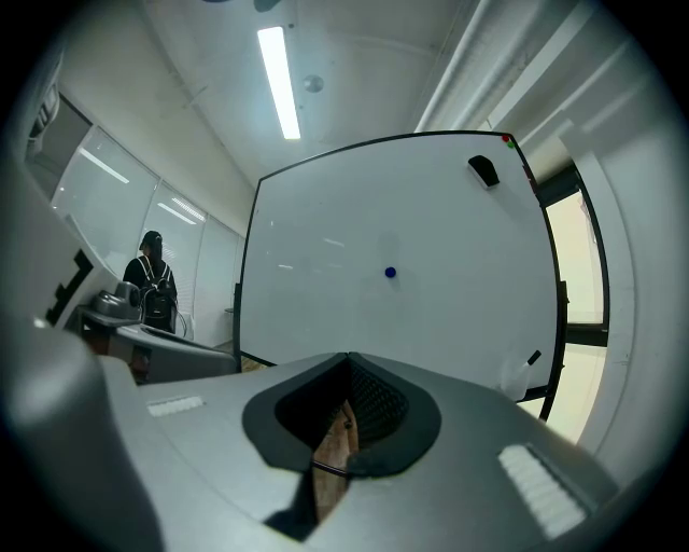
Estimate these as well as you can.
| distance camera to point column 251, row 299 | 652 millimetres. |
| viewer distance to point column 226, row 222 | 2855 millimetres. |
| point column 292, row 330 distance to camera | 548 millimetres. |
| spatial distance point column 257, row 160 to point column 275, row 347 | 3341 millimetres. |
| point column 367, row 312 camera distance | 466 millimetres. |
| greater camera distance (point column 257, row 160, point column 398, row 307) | Point column 257, row 160. |
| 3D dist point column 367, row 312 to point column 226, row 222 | 3681 millimetres. |
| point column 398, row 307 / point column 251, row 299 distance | 604 millimetres. |
